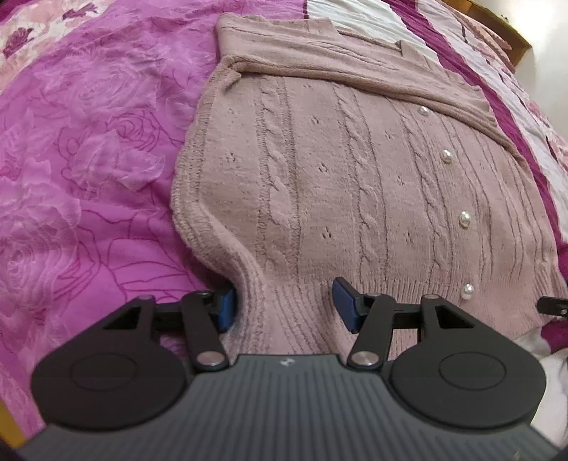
Which sits further from the lens, point (290,26) or the magenta rose-print bedspread at (89,177)?
1: point (290,26) 2: the magenta rose-print bedspread at (89,177)
1
Can you tell how far point (97,235) is from the camera?
1: 0.509 m 2: 0.122 m 3: 0.059 m 4: 0.249 m
2
Which is the more distant of point (348,173) and point (138,207)?
1: point (348,173) 2: point (138,207)
1
